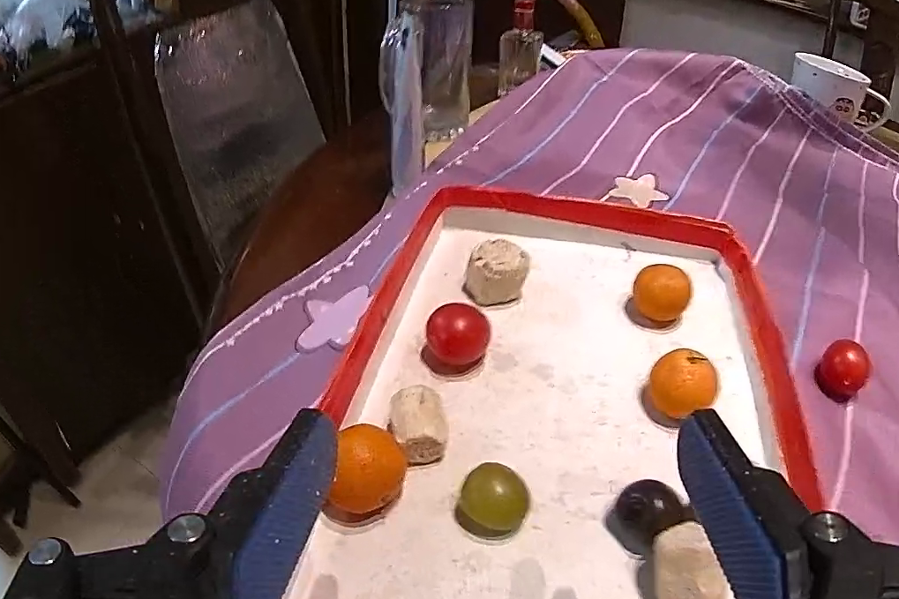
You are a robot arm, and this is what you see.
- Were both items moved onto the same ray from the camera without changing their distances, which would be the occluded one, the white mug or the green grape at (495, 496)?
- the white mug
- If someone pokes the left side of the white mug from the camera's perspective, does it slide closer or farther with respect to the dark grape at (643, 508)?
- farther
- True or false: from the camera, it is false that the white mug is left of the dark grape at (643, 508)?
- true
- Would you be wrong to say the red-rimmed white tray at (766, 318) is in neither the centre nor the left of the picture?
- no
